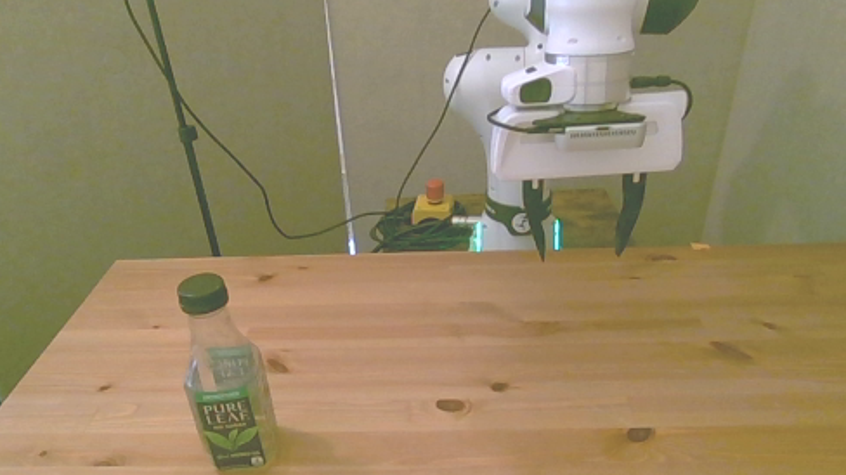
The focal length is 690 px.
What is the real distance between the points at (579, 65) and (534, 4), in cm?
9.2
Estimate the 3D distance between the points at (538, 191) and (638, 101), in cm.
13.2
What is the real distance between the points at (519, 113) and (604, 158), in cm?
10.4
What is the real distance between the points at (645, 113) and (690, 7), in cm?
13.1
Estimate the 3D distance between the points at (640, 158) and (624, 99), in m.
0.07
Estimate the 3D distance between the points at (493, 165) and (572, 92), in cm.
10.7
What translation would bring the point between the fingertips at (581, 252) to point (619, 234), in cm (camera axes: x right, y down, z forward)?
3.8, -1.8, -1.7
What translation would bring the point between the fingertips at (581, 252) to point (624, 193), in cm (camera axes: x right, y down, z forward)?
3.6, -6.0, -4.3
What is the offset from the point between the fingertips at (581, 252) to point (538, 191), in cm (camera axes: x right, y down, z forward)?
-5.7, -6.1, -4.5
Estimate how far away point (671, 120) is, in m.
0.69
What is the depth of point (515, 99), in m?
0.67
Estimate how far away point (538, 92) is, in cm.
66.7
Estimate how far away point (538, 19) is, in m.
0.69
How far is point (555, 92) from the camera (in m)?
0.66
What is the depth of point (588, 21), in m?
0.63
